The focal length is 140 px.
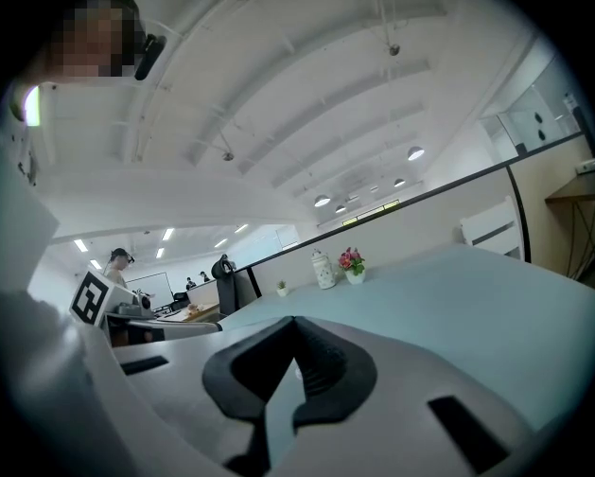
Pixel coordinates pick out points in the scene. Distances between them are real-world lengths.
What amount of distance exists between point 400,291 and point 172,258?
6075mm

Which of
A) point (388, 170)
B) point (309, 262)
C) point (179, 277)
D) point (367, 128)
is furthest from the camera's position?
point (388, 170)

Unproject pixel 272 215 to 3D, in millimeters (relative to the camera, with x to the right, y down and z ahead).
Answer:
(-755, -714, 4295)

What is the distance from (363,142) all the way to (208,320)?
5298 millimetres

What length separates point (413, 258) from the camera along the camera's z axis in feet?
1.714

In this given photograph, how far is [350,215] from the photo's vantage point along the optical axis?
20.706 ft

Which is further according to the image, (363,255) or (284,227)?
(284,227)

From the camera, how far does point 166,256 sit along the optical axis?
12.718ft

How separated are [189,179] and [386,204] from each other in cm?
654.0

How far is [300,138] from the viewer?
3.183 meters

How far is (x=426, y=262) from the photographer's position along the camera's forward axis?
0.432 m

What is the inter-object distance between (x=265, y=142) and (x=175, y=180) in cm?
208.1

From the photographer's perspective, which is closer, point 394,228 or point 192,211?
point 394,228

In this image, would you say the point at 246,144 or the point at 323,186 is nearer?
the point at 246,144

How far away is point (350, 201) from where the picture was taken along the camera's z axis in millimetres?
6072

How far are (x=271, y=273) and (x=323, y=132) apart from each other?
12.494ft

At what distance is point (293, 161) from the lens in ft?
13.017

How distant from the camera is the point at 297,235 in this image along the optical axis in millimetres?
5505

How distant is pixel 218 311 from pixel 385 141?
5.795 metres

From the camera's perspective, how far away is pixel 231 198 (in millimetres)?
3161

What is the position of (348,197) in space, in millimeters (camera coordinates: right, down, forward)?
(2280, -1849, 6037)

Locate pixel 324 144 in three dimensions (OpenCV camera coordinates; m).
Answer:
(0.782, -2.694, 3.617)

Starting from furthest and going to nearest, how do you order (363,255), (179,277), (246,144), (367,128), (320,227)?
(320,227) > (179,277) > (367,128) > (246,144) > (363,255)
